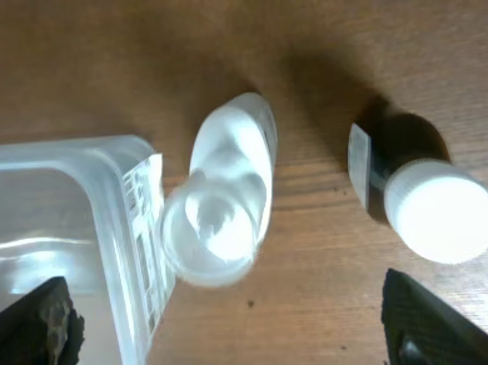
finger-to-white cap gap: 82 millimeters
fingertip offset to the white bottle: right 2 millimeters / up 6 millimeters / forward 24 millimeters
